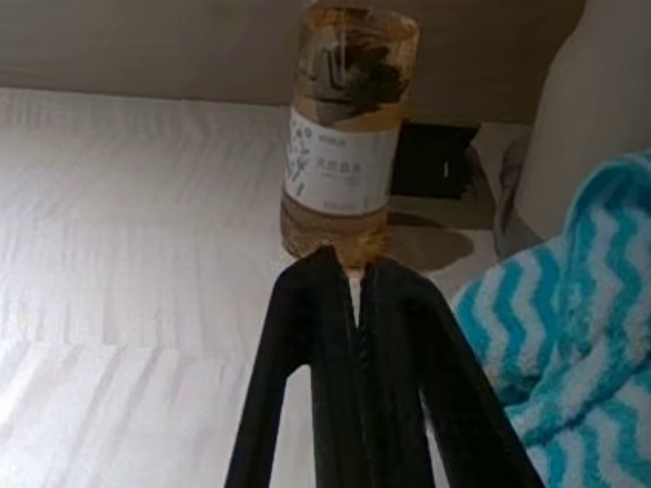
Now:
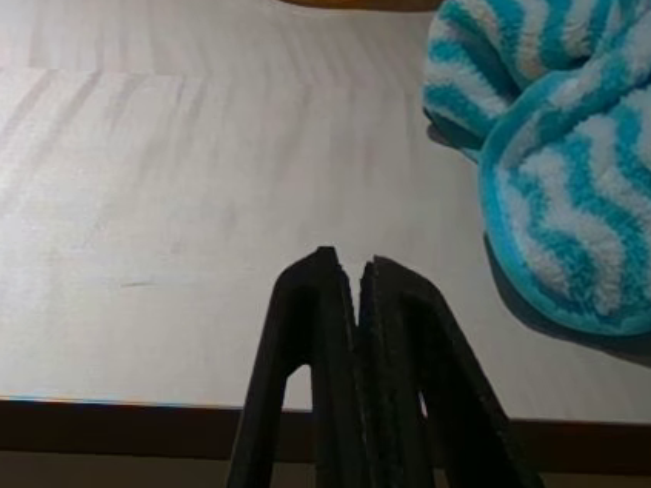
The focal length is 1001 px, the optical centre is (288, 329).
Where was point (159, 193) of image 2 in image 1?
[207, 478]
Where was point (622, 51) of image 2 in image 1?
[556, 397]
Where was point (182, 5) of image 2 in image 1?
[223, 268]
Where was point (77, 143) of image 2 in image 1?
[143, 427]
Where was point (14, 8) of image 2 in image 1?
[88, 276]
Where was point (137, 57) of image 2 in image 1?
[188, 331]
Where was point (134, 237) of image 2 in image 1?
out of view
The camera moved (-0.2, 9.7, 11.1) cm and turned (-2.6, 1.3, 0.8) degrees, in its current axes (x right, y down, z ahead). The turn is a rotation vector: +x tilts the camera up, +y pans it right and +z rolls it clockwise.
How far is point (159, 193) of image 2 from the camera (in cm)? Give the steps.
Same point in image 1: (207, 478)
Lens distortion: small
Corrected for the turn = (207, 478) rotated by (2.6, -1.3, -0.8) degrees = (186, 433)
Parallax in y = 433 - 193 = 240 px
Pixels from centre = 433 - 329 = 104 px
Depth = (focal length · move down - pixels from centre · move ahead) / parallax = (1001 · 9.7 - 104 · 11.1) / 240 = (9709.7 - 1154.4) / 240 = 8555.3 / 240 = 35.6 cm
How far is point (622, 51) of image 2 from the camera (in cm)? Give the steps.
Same point in image 1: (556, 397)
Lens distortion: small
Corrected for the turn = (556, 397) rotated by (2.6, -1.3, -0.8) degrees = (532, 348)
Parallax in y = 348 - 51 = 297 px
Pixels from centre = 348 - 329 = 19 px
Depth = (focal length · move down - pixels from centre · move ahead) / parallax = (1001 · 9.7 - 19 · 11.1) / 297 = (9709.7 - 210.9) / 297 = 9498.8 / 297 = 32.0 cm
